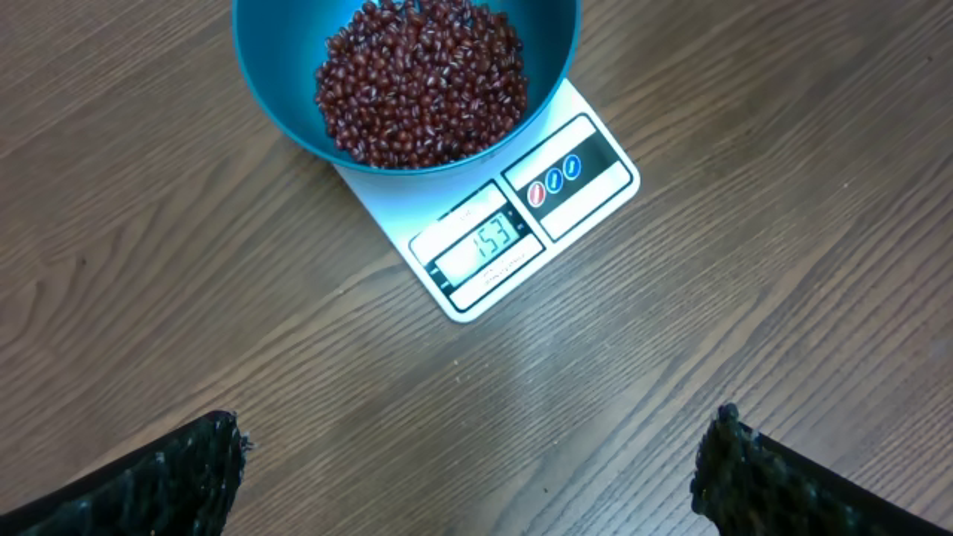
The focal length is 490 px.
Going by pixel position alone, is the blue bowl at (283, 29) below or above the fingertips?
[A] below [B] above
[B] above
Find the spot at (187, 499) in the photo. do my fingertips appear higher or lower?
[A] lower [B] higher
[B] higher
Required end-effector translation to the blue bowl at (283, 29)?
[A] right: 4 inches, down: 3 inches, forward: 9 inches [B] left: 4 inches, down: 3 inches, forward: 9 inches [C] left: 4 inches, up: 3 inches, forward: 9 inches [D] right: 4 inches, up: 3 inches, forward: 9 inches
[C] left: 4 inches, up: 3 inches, forward: 9 inches
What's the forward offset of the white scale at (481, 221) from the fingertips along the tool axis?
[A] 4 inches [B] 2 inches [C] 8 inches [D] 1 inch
[C] 8 inches
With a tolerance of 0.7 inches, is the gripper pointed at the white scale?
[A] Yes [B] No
[B] No
